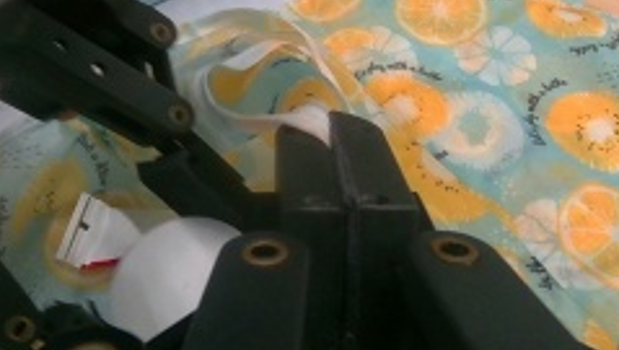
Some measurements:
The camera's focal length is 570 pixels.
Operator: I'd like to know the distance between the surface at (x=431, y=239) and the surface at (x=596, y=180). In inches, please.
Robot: 7.9 inches.
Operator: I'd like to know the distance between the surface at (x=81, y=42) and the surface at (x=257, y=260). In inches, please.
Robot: 2.3 inches.
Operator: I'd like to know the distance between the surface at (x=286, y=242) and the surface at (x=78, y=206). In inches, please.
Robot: 7.0 inches.
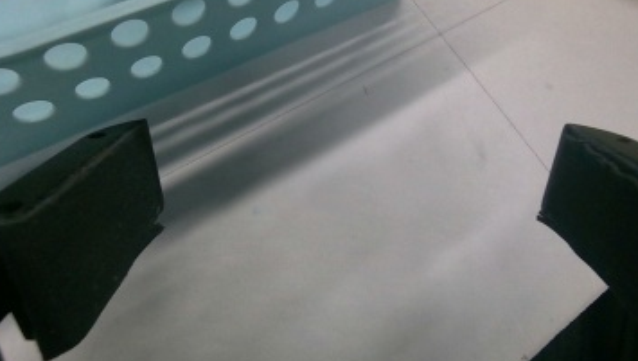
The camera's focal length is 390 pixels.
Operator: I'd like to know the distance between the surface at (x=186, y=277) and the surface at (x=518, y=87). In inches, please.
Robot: 5.5 inches.
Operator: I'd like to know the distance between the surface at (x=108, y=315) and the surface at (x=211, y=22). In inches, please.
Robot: 3.4 inches.
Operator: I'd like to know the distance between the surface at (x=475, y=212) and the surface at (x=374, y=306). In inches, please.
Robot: 1.9 inches.
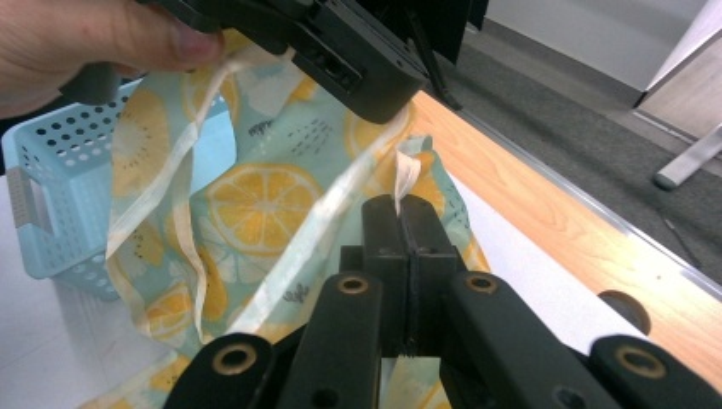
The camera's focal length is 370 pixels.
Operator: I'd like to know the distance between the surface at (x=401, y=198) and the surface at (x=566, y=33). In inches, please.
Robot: 67.2 inches.
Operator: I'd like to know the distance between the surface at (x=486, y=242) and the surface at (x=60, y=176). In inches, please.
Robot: 19.0 inches.
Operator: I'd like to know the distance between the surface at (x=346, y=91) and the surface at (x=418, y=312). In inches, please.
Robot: 3.0 inches.
